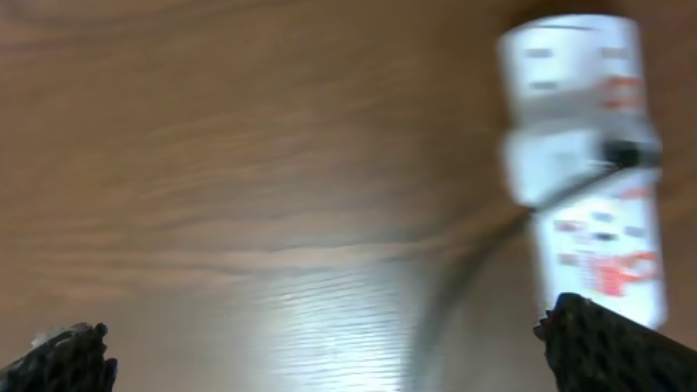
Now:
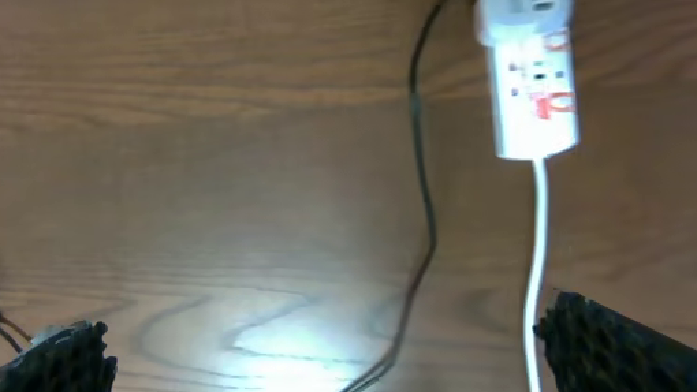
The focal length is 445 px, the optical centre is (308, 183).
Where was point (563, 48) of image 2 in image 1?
[643, 194]
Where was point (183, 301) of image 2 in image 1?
out of view
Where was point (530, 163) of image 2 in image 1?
hidden
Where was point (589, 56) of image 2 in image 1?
[683, 183]
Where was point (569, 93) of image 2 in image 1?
[649, 254]
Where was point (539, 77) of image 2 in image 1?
[604, 237]
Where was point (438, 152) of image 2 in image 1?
[465, 320]
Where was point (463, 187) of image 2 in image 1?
[502, 362]
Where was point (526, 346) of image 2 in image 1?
out of view
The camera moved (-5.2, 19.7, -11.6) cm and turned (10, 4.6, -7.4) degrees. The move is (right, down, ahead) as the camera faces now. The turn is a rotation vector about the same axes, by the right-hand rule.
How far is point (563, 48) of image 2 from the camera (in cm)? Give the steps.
Match in image 1: (643, 194)
Lens distortion: small
Corrected for the turn = (643, 194) rotated by (-10, -4.6, 7.4) degrees = (589, 310)
Disparity in y = 310 − 48 = 262 px
Pixels from centre = 310 − 183 = 127 px
Depth = (focal length × move down − pixels from centre × move ahead) ÷ disparity = (445 × 19.7 − 127 × (-11.6)) ÷ 262 = (8766.5 − (-1473.2)) ÷ 262 = 10239.7 ÷ 262 = 39.1 cm
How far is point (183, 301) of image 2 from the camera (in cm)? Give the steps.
Match in image 1: out of view, so can't triangulate
Estimated depth ≈ 44.7 cm
